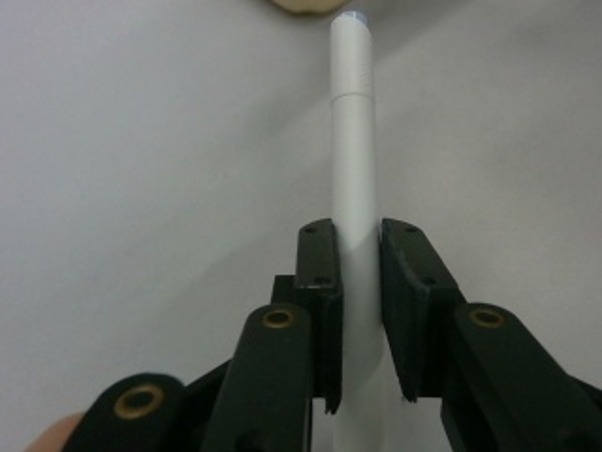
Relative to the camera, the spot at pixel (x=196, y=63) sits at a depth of 17.8 cm.
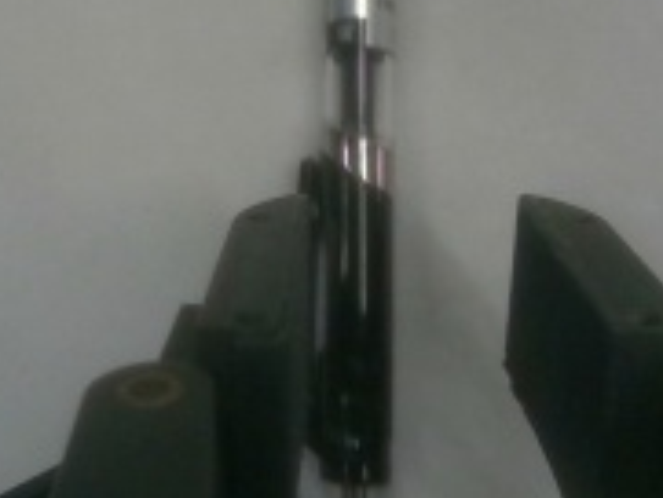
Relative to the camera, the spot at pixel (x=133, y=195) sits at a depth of 13.1 cm.
